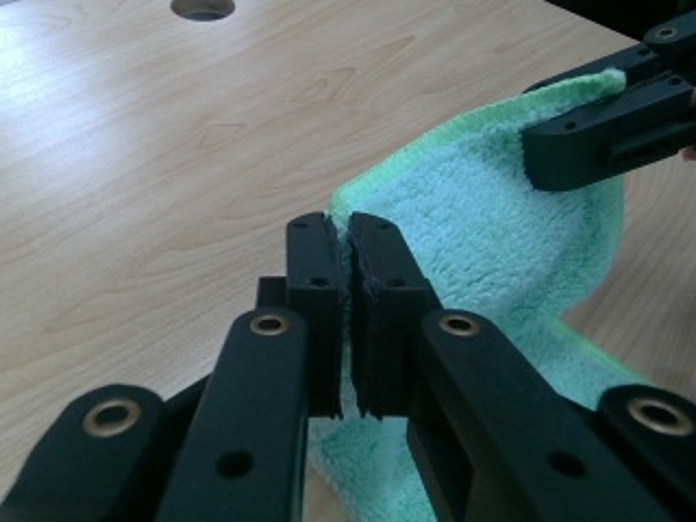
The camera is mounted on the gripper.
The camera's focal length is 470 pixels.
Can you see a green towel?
yes
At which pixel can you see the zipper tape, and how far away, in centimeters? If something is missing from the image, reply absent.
absent
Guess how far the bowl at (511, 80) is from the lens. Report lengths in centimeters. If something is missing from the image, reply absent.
absent
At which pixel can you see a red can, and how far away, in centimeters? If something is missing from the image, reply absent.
absent
